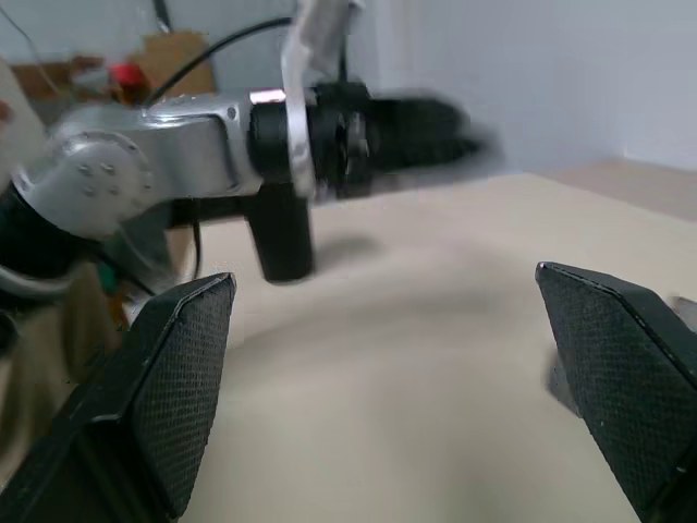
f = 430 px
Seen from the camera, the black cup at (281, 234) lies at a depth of 44 centimeters.
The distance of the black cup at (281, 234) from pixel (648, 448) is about 39 centimeters.
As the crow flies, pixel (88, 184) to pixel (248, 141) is 9 centimeters.
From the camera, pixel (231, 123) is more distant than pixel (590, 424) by 16 centimeters.
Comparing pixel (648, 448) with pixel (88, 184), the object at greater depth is pixel (88, 184).
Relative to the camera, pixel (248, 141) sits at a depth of 24 centimeters.
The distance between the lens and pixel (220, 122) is 24 centimeters.
